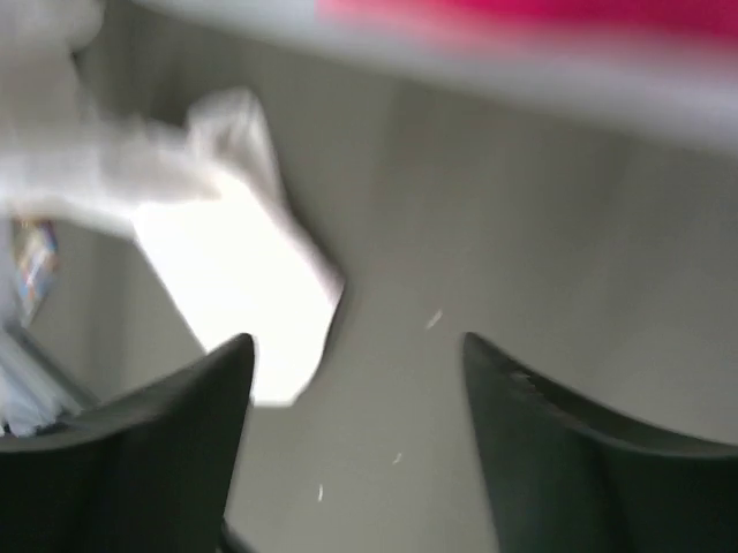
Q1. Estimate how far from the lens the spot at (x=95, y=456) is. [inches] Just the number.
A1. 2.4

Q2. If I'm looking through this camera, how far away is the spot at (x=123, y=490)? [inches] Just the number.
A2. 2.7

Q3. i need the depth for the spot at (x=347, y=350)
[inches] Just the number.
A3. 12.4

